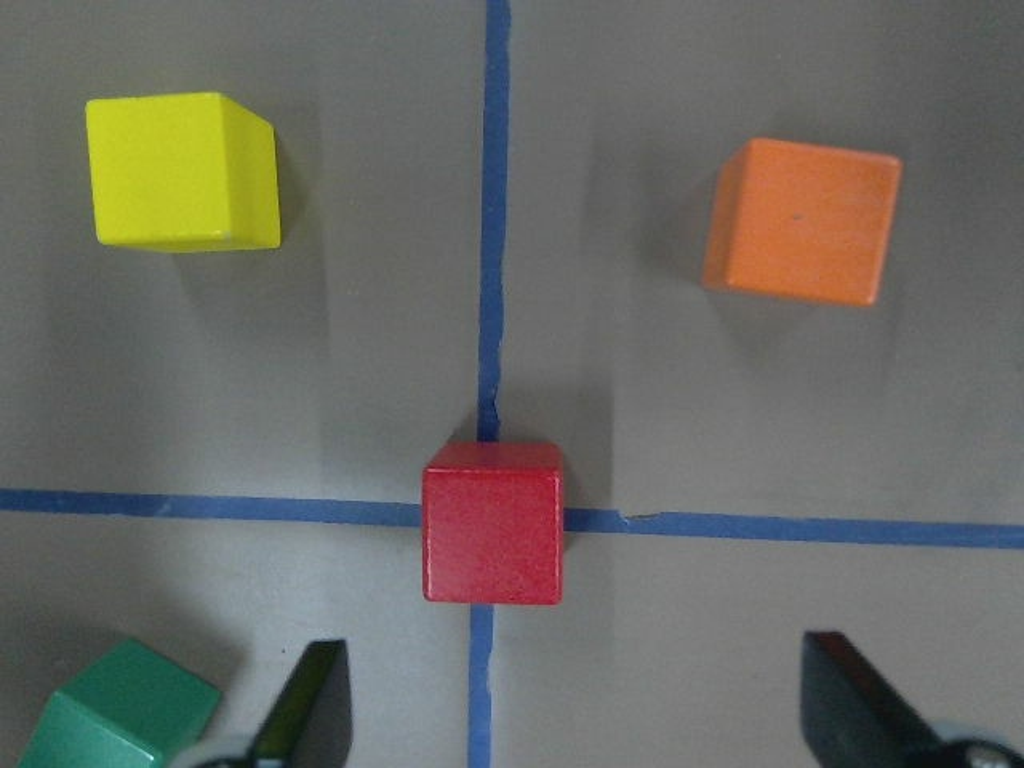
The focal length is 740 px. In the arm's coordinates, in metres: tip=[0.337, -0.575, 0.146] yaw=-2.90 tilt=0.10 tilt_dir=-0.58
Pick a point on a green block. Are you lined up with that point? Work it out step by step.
Green block: at (133, 711)
Going straight down, the gripper lands at: (569, 510)
Error right in the picture ≈ -0.169 m
Error up in the picture ≈ -0.070 m
Picture right, in the arm's axes = (cos(yaw), sin(yaw)) = (cos(-2.90), sin(-2.90)) = (-0.971, -0.239)
Picture up, in the arm's axes = (-sin(yaw), cos(yaw)) = (0.239, -0.971)
Move = error right × picture right + error up × picture up = -0.169 × (-0.971, -0.239) + (-0.070) × (0.239, -0.971) = (0.147, 0.108) m
Target = tip + move = (0.337, -0.575) + (0.147, 0.108) = (0.484, -0.467) m
Distance to move = √(0.147² + 0.108²) = 0.182 m
Lined up (within 0.02 m)? 0.182 ≥ 0.02, so no
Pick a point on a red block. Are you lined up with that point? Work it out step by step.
Red block: at (492, 495)
Going straight down, the gripper lands at: (569, 510)
Error right in the picture ≈ -0.026 m
Error up in the picture ≈ 0.017 m
Picture right, in the arm's axes = (cos(yaw), sin(yaw)) = (cos(-2.90), sin(-2.90)) = (-0.971, -0.239)
Picture up, in the arm's axes = (-sin(yaw), cos(yaw)) = (0.239, -0.971)
Move = error right × picture right + error up × picture up = -0.026 × (-0.971, -0.239) + 0.017 × (0.239, -0.971) = (0.029, -0.010) m
Target = tip + move = (0.337, -0.575) + (0.029, -0.010) = (0.366, -0.585) m
Distance to move = √(0.029² + (-0.010)²) = 0.031 m
Lined up (within 0.02 m)? 0.031 ≥ 0.02, so no
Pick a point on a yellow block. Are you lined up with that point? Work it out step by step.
Yellow block: at (183, 164)
Going straight down, the gripper lands at: (569, 510)
Error right in the picture ≈ -0.127 m
Error up in the picture ≈ 0.131 m
Picture right, in the arm's axes = (cos(yaw), sin(yaw)) = (cos(-2.90), sin(-2.90)) = (-0.971, -0.239)
Picture up, in the arm's axes = (-sin(yaw), cos(yaw)) = (0.239, -0.971)
Move = error right × picture right + error up × picture up = -0.127 × (-0.971, -0.239) + 0.131 × (0.239, -0.971) = (0.155, -0.097) m
Target = tip + move = (0.337, -0.575) + (0.155, -0.097) = (0.492, -0.672) m
Distance to move = √(0.155² + (-0.097)²) = 0.183 m
Lined up (within 0.02 m)? 0.183 ≥ 0.02, so no
